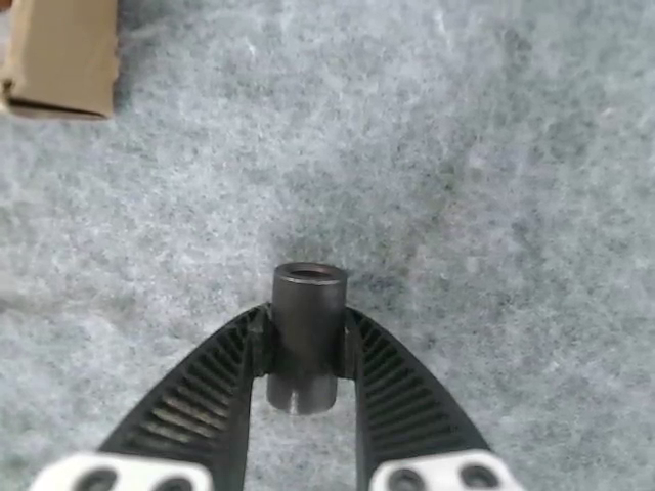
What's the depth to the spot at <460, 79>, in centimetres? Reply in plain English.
Roughly 12.0 cm from the viewpoint.
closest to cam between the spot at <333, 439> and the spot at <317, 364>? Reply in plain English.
The spot at <317, 364> is nearer.
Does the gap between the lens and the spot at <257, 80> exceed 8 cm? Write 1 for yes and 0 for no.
1
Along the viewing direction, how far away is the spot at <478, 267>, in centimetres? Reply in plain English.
About 12.9 cm.
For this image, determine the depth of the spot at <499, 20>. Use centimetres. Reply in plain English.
I'd say 11.7 cm.
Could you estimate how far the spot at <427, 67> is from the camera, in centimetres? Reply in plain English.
About 12.0 cm from the camera.
